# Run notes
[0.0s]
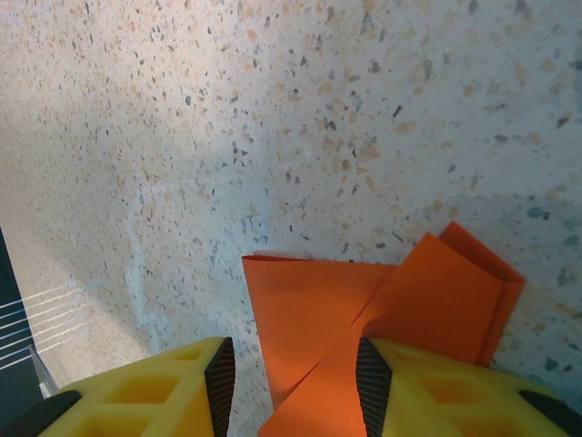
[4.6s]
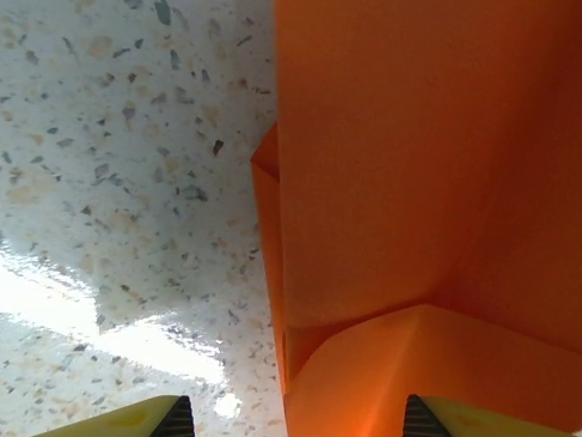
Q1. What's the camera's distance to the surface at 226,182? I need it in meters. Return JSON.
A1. {"result_m": 0.111}

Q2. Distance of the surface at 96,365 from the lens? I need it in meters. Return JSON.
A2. {"result_m": 0.116}

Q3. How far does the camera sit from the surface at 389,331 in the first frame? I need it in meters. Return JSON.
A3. {"result_m": 0.084}

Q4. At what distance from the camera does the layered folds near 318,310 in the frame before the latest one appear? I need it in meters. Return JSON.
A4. {"result_m": 0.099}

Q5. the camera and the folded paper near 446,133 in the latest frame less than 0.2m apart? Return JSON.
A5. {"result": true}

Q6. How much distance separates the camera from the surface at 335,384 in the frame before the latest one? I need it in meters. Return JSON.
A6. {"result_m": 0.102}

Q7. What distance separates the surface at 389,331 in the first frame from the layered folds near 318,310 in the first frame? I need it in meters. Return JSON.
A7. {"result_m": 0.021}

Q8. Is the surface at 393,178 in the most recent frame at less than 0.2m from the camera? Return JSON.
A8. {"result": true}

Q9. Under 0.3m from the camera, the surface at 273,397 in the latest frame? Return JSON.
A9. {"result": true}

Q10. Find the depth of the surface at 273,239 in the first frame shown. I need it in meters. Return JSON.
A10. {"result_m": 0.108}

